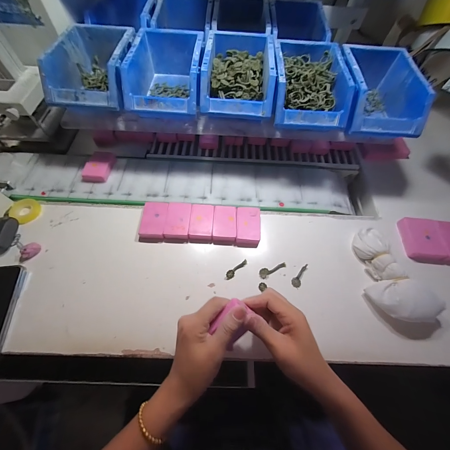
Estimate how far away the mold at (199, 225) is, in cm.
42.2
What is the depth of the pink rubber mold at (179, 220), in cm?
42.1
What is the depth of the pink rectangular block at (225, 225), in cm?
42.2
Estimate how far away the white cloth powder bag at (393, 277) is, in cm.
37.6
